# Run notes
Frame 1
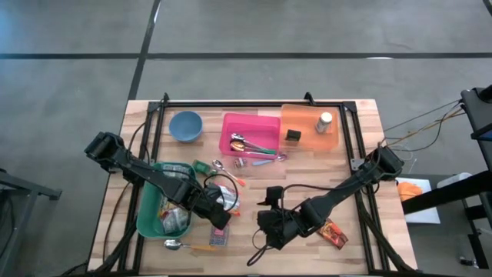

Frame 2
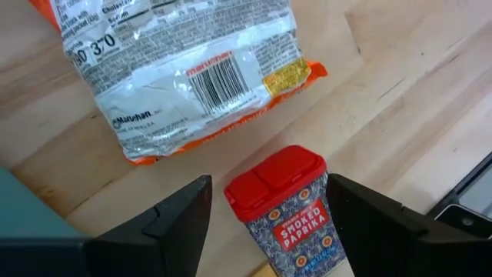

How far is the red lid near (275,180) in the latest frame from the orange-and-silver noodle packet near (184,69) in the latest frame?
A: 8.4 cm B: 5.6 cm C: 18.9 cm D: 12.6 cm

A

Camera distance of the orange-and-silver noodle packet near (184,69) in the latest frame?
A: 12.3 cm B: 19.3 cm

A

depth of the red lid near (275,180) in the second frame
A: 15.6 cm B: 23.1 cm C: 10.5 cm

A

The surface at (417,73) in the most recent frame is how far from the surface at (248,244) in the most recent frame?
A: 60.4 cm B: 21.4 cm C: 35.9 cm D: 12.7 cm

B

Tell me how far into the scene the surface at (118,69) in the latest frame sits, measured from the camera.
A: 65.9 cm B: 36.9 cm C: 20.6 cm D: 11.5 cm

D

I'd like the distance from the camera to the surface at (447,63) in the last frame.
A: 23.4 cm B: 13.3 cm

A

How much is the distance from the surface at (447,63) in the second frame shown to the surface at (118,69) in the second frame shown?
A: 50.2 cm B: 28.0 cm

B

